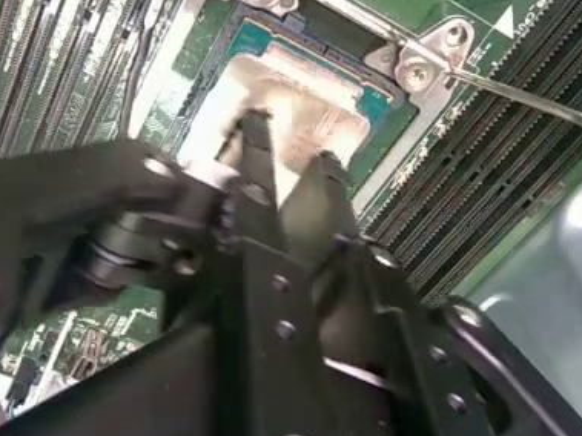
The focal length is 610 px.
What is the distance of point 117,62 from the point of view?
6.18 inches

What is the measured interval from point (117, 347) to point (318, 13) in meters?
0.14

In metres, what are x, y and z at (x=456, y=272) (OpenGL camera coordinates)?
(0.054, -0.018, -0.206)

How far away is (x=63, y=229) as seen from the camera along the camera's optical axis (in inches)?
3.36

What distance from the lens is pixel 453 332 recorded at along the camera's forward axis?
0.373 ft

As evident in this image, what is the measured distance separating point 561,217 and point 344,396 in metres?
0.13

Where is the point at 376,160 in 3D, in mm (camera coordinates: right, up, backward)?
(25, 17, -179)

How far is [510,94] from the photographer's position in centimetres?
17.0

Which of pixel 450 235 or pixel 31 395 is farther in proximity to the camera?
pixel 31 395

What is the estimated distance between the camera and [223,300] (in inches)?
3.51

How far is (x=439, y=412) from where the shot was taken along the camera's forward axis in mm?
83

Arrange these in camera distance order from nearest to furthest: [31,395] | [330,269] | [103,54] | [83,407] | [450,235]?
[83,407]
[330,269]
[103,54]
[450,235]
[31,395]

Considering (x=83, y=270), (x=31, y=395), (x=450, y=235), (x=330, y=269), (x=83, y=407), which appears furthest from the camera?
(x=31, y=395)

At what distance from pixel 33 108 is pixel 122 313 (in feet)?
0.27

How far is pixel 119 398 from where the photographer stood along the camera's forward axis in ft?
0.22

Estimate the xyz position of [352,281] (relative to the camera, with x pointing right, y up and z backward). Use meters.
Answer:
(0.011, -0.012, -0.114)

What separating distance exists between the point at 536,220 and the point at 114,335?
0.15 metres

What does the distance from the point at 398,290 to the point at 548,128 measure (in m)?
0.09

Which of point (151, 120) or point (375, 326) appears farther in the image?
point (151, 120)

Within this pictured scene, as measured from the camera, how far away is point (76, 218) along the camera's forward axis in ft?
0.29

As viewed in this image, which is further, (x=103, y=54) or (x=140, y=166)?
(x=103, y=54)

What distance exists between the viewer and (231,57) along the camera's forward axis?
6.08 inches

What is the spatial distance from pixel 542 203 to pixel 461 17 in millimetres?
67
